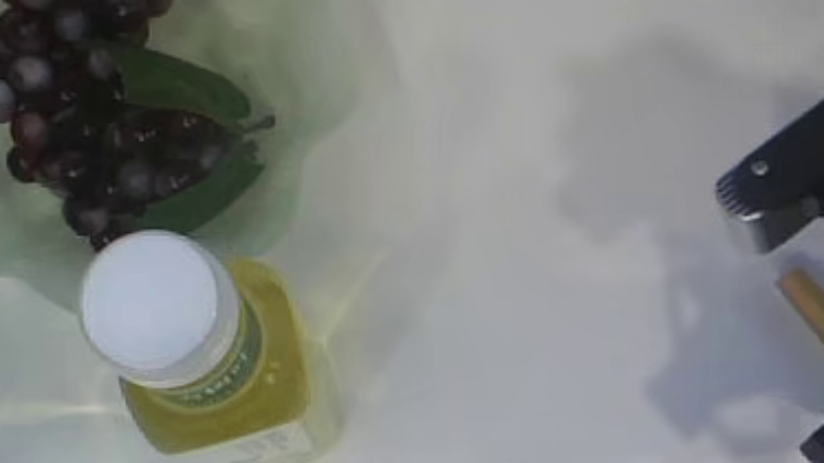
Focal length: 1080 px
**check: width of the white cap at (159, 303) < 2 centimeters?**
no

